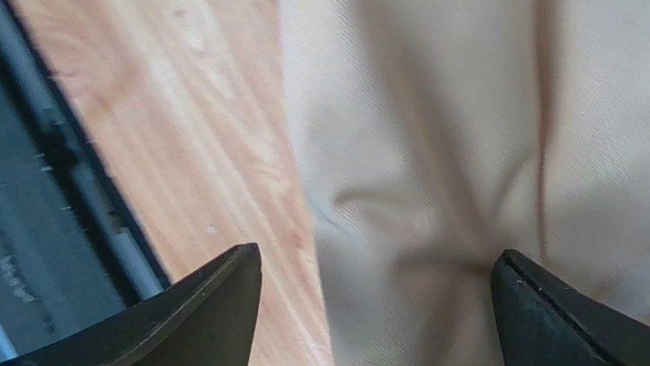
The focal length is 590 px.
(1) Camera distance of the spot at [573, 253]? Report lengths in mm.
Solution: roughly 145 millimetres
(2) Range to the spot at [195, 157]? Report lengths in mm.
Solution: roughly 221 millimetres
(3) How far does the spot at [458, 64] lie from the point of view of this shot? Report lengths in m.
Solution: roughly 0.128 metres
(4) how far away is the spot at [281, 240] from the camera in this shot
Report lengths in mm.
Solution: roughly 206 millimetres
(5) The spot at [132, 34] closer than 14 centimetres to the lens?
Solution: no
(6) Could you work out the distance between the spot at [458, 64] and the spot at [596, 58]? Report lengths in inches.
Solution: roughly 1.3 inches
